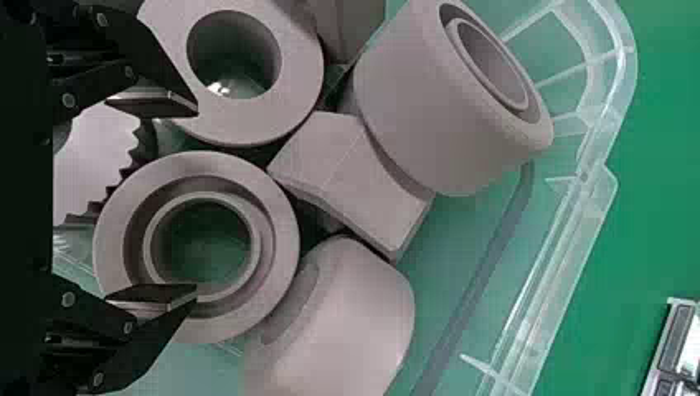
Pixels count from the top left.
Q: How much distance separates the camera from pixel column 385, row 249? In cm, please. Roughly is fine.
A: 18cm.
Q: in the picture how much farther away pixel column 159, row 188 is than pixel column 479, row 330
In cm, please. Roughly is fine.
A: 3cm.
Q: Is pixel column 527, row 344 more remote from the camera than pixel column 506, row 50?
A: No.
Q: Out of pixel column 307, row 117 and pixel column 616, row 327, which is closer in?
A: Pixel column 307, row 117.
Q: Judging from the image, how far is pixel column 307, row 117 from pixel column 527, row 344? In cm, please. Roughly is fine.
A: 16cm.
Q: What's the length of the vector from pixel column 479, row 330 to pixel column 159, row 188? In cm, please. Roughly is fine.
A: 16cm.
